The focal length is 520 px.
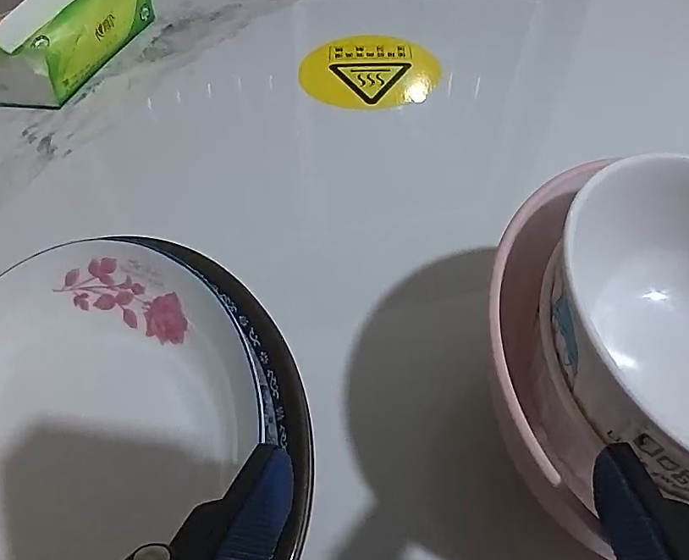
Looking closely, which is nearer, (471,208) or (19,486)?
(19,486)

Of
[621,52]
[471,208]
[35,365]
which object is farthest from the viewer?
[621,52]

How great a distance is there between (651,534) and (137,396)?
0.19m

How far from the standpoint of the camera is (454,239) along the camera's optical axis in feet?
0.84

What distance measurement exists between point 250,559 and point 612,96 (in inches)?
14.62

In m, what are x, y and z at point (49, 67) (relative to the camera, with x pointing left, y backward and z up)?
(0.229, -0.326, 0.159)

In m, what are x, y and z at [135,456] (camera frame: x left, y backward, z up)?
(0.087, -0.191, -0.068)

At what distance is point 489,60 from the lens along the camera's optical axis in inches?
13.86

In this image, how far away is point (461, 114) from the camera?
0.31 metres

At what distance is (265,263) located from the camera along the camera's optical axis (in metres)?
0.25

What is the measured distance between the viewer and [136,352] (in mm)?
211

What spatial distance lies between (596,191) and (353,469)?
13.4 cm

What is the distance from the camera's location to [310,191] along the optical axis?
27.9 centimetres

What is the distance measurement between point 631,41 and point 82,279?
456 millimetres

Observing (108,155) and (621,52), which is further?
(621,52)

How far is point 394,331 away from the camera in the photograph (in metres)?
0.23

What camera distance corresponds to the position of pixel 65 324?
21.6 cm

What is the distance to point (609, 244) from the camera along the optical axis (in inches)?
6.13

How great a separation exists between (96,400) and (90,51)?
292mm

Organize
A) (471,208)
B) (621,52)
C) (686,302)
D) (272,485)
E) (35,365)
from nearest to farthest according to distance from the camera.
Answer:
(272,485) → (686,302) → (35,365) → (471,208) → (621,52)

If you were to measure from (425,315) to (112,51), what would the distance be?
0.35 metres

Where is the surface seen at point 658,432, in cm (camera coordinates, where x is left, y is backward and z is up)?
(-6.7, -9.4, -3.3)
